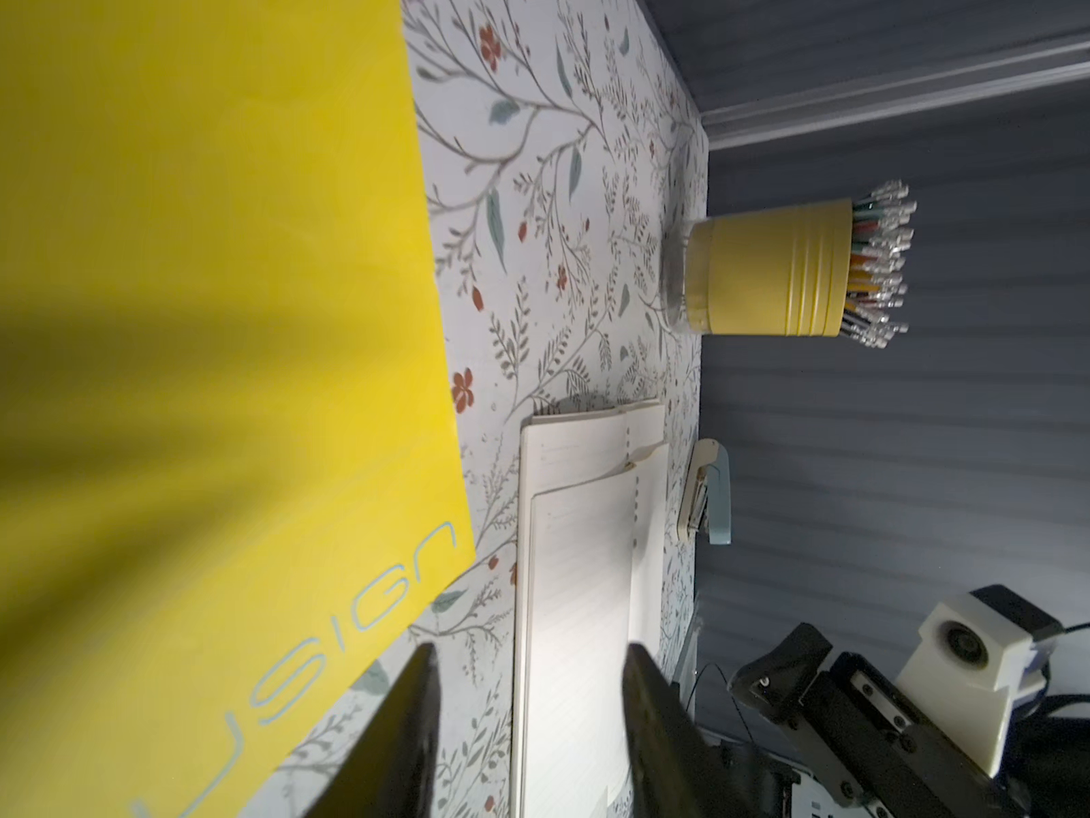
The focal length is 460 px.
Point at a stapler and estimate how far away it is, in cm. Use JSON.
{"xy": [707, 488], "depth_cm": 65.3}
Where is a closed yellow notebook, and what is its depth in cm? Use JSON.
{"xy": [123, 283], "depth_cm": 8.0}
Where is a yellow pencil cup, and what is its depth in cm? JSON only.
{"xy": [768, 274], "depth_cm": 41.1}
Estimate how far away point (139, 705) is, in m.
0.088
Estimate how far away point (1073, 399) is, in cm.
57.0
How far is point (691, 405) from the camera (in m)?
0.662
